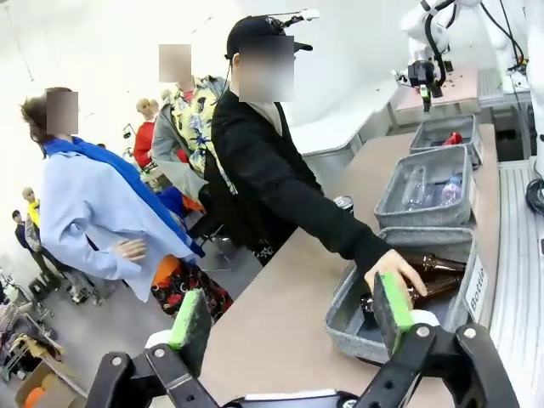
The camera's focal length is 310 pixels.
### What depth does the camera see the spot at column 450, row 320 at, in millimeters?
378 mm

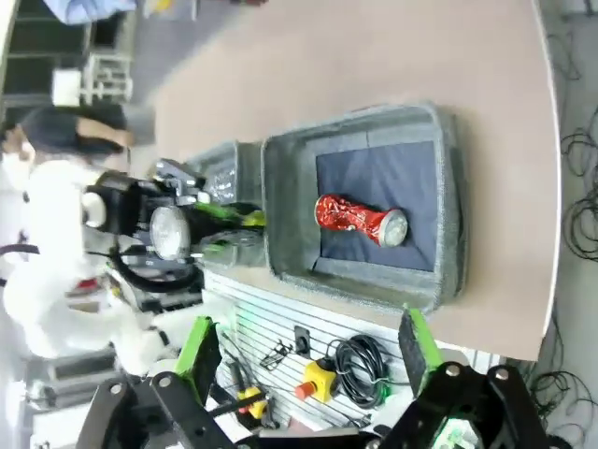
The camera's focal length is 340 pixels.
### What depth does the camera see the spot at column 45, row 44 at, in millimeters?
3788 mm

